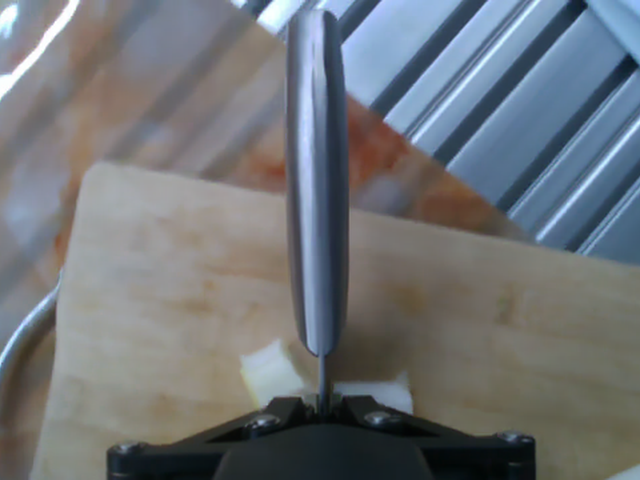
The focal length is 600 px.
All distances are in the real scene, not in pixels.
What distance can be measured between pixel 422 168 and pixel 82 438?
204 mm

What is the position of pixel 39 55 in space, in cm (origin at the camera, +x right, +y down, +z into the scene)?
(-13.7, -9.0, 29.9)

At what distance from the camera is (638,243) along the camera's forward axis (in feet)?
0.991

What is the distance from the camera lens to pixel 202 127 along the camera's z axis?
299mm

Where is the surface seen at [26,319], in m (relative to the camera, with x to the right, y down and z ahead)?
(-0.139, 0.037, 0.290)

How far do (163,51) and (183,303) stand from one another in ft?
0.410

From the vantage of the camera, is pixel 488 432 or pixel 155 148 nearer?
pixel 488 432

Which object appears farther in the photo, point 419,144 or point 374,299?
point 419,144

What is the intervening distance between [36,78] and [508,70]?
0.768 feet

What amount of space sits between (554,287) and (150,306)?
0.187 meters

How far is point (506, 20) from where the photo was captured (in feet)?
0.997

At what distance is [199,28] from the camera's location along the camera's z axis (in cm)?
30.0

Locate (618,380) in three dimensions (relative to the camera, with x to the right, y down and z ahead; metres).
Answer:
(0.139, 0.066, 0.279)

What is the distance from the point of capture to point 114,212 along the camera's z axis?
0.279 m

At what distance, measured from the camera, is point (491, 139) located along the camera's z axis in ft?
0.993

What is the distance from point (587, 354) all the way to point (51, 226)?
10.34 inches

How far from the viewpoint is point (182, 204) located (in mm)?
280

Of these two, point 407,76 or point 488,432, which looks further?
point 407,76

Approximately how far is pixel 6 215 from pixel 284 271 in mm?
139

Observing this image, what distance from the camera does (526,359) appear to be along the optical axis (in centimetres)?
27.9

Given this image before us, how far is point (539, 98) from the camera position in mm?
303
